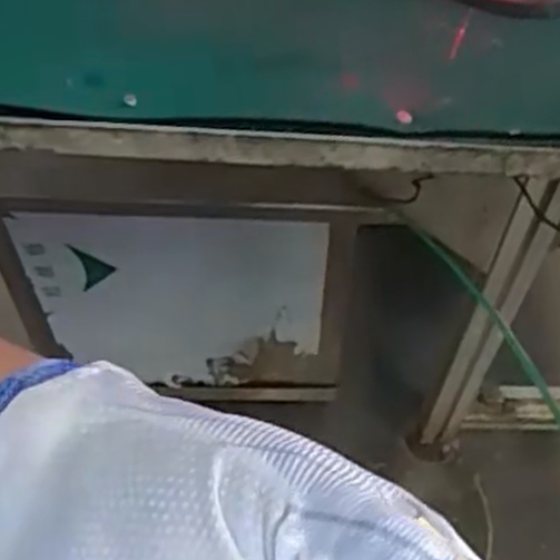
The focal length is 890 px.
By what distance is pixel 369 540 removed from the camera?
15.3cm

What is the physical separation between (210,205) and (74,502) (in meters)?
0.597

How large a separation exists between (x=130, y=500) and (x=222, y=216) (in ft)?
2.018

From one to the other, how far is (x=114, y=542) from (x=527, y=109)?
0.310m

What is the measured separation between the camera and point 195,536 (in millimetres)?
168

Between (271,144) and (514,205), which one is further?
(514,205)

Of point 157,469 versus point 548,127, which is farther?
point 548,127

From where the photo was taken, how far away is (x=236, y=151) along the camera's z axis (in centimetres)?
41.5

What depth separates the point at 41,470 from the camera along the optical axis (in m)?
0.189

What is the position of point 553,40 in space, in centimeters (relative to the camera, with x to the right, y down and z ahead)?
(13.7, -12.0, 44.5)

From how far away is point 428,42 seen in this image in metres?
0.461

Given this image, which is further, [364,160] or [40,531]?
[364,160]

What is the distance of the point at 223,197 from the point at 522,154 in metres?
0.379

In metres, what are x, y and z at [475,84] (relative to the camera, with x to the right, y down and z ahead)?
(0.094, -0.094, 0.426)

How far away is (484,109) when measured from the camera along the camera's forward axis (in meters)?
0.416

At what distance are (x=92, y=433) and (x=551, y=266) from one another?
1237mm

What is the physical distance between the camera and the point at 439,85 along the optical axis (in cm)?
42.6

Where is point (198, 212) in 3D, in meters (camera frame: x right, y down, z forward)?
(-0.071, -0.059, 0.775)

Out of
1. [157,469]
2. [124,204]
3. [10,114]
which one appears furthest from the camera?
[124,204]

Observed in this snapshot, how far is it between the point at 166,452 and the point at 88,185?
591mm

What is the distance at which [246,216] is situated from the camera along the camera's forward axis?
78.4cm

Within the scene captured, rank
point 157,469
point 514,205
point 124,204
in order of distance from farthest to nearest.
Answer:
point 124,204
point 514,205
point 157,469

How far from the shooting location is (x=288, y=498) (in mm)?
160
